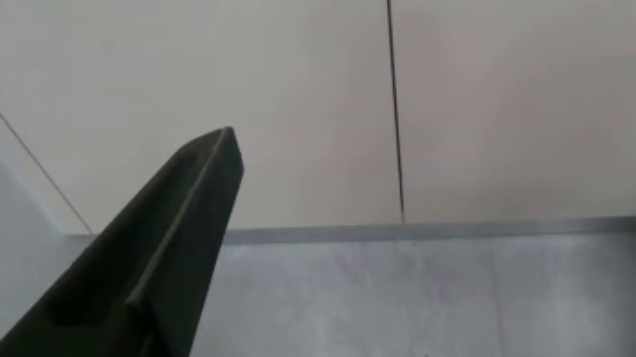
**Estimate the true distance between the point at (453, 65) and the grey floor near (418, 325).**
39.4cm

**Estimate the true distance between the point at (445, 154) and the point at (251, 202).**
24.6cm

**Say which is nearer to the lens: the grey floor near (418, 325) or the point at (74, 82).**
the point at (74, 82)

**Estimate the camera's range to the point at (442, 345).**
76.7cm

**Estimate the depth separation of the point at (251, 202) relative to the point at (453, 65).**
19.1cm

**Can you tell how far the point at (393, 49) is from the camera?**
53.8cm

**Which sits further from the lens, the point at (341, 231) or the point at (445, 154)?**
the point at (341, 231)

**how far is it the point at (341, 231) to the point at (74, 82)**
42.1cm

